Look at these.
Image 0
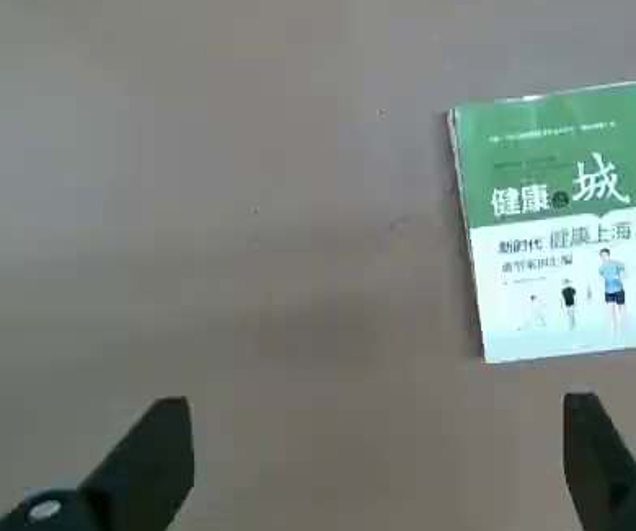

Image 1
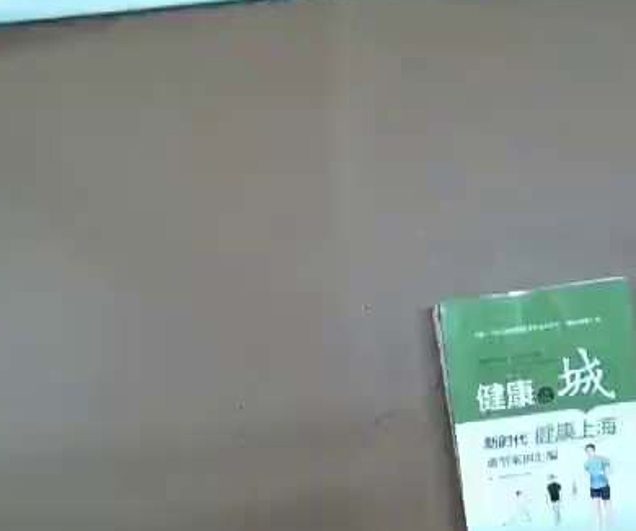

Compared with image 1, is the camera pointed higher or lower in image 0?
lower
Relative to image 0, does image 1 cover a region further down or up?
up
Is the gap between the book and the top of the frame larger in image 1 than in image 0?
yes
